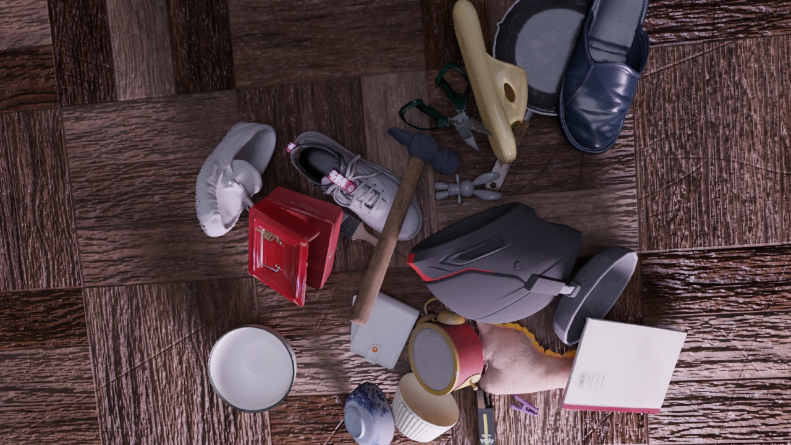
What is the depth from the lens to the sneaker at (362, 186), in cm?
92.3
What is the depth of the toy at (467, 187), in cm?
94.4
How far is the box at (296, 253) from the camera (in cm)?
93.4
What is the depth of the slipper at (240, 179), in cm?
90.0
